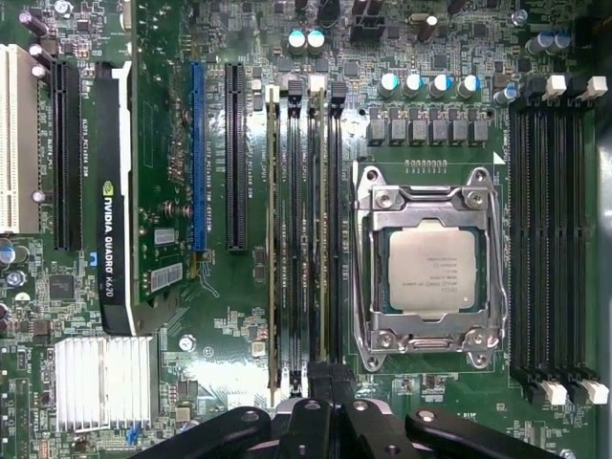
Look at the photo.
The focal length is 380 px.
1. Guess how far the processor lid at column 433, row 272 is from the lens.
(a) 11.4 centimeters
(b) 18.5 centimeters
(b) 18.5 centimeters
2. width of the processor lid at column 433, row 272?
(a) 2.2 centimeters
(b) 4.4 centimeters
(b) 4.4 centimeters
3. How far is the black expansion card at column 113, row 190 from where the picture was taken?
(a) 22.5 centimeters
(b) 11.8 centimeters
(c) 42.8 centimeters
(b) 11.8 centimeters
